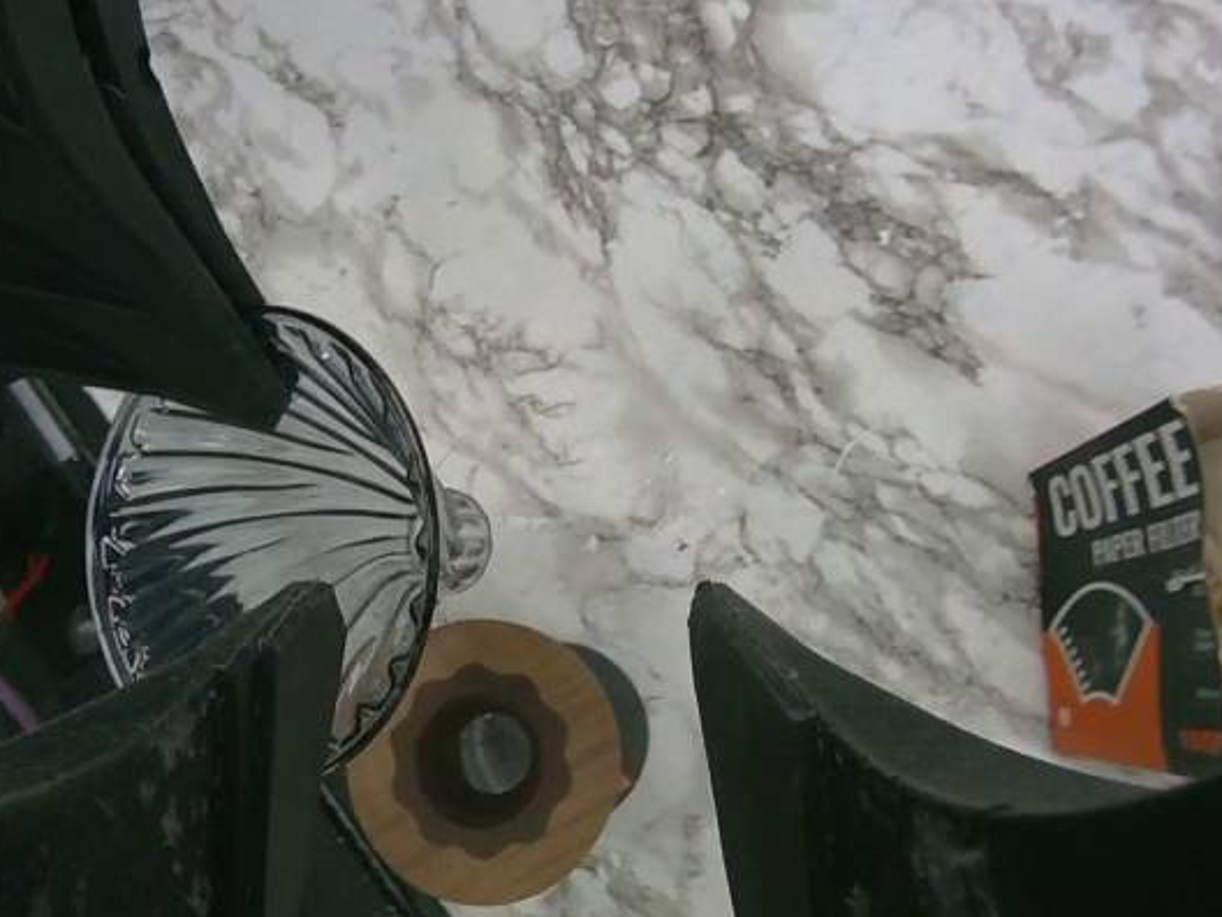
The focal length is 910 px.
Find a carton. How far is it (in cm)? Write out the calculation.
Position in the image: (1158, 515)
Endpoints: (1156, 406), (1156, 769)
Size in pixels = 769 − 406 = 363 px
Physical size ≈ 13.4 cm
Distance = focal length × physical size / size in pixels = 910 × 13.4 / 363 = 33.6 cm
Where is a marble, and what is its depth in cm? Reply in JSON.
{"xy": [741, 241], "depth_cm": 49.3}
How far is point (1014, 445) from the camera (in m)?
0.45
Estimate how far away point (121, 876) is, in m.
0.07
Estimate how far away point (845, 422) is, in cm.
46.4
